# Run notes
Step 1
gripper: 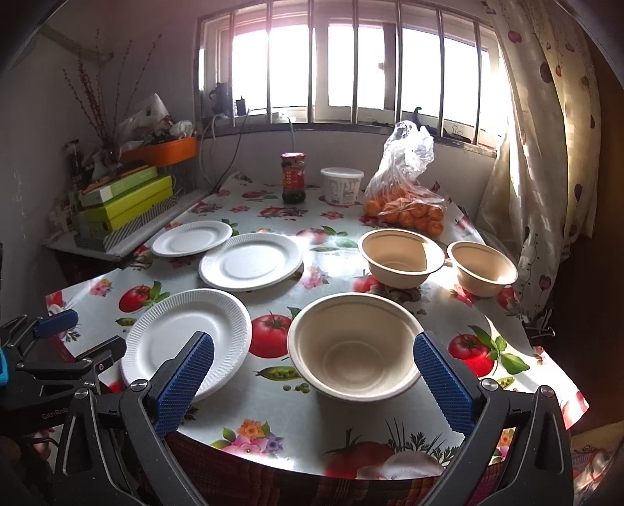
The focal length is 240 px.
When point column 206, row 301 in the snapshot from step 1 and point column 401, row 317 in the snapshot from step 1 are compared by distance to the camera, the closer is point column 401, row 317 in the snapshot from step 1.
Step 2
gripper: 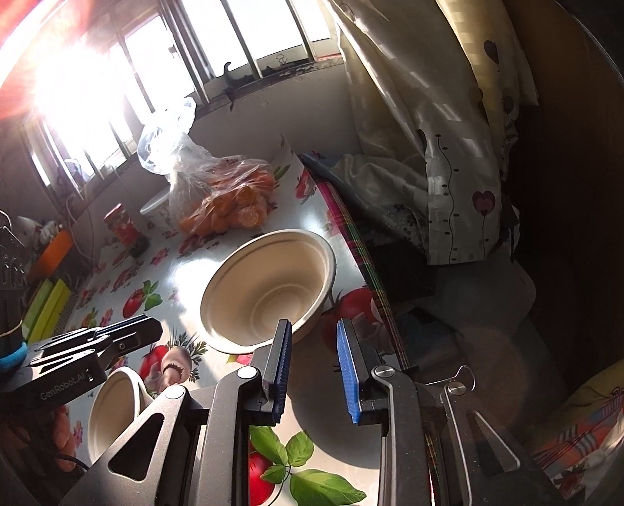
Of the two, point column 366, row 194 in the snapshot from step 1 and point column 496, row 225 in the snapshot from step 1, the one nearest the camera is point column 366, row 194 in the snapshot from step 1.
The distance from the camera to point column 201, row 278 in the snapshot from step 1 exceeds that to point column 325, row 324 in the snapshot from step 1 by 11.0 centimetres.
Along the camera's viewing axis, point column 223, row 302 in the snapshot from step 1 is 29.0 centimetres out.
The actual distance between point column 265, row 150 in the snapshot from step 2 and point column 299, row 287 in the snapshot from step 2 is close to 44.9 centimetres.
